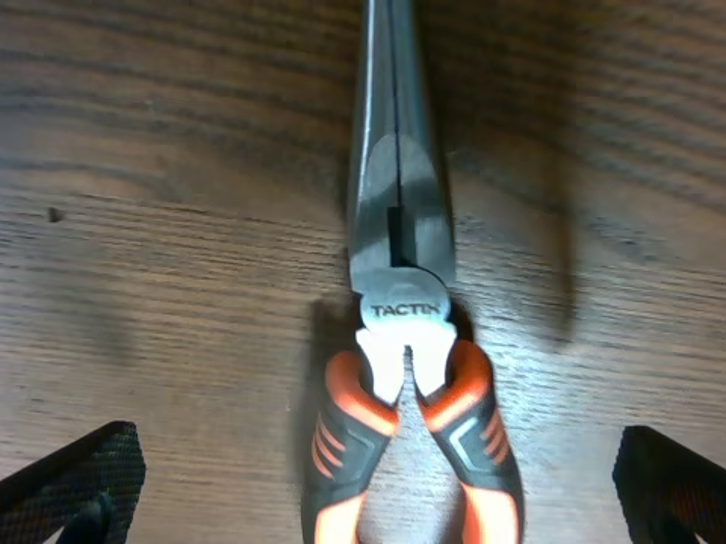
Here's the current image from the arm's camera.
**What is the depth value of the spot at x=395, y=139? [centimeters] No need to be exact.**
Approximately 8 cm.

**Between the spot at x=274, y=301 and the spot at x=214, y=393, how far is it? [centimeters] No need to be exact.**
Approximately 3 cm.

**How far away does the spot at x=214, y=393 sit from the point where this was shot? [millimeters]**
Approximately 114 mm.

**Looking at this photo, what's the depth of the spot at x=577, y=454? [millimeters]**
Approximately 125 mm.

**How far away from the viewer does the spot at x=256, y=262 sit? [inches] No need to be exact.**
Approximately 4 in.

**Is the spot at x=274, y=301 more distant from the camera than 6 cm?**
Yes.

